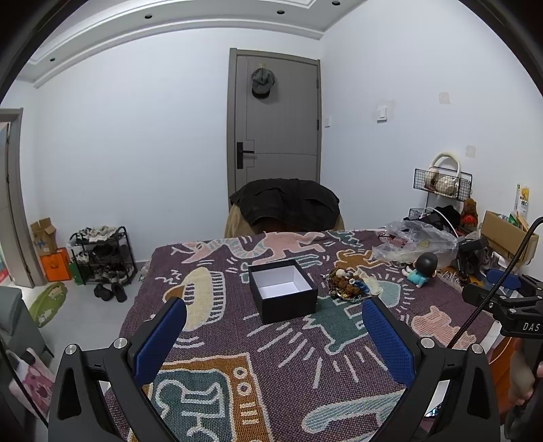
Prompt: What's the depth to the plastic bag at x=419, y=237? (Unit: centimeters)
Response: 54.1

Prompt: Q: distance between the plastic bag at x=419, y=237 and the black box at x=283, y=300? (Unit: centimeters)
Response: 49.5

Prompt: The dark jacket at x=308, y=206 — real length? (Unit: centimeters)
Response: 49.1

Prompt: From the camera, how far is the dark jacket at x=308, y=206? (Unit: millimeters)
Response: 898

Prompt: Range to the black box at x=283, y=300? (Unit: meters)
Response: 0.342

